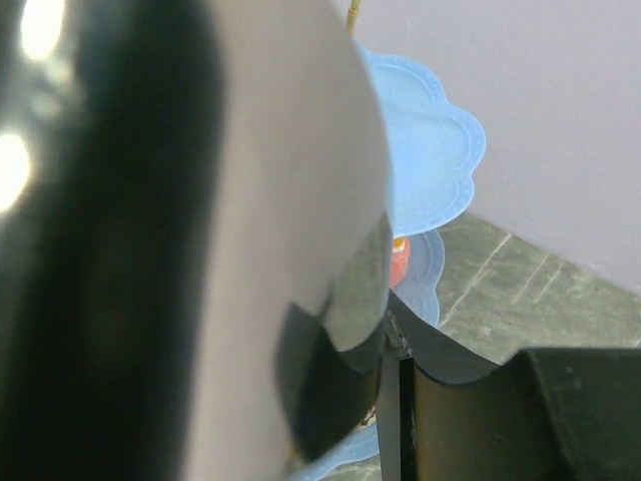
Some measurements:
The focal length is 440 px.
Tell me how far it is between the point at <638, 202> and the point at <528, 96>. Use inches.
5.9 in
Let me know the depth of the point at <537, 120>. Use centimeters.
39.2 cm
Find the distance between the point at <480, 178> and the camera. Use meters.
0.456 m
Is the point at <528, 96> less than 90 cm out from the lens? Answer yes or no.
yes
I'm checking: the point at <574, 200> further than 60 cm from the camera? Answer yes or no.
no
